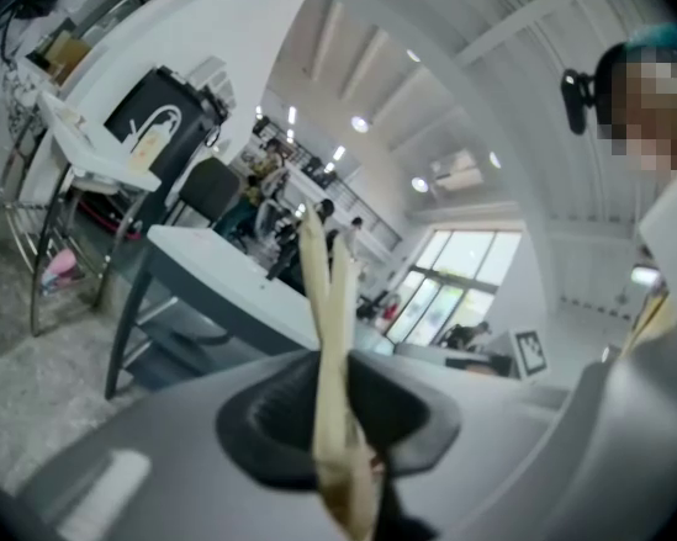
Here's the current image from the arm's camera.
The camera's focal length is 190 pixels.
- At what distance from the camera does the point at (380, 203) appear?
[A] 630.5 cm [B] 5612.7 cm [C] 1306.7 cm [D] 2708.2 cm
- A
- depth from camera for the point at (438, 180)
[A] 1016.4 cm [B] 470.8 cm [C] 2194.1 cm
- B
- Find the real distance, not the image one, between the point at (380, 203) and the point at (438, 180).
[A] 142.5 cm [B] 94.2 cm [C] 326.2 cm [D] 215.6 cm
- D
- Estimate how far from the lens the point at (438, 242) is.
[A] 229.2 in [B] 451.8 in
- A
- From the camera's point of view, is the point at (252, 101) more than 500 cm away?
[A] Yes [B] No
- B
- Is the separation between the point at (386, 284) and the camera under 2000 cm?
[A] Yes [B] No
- A
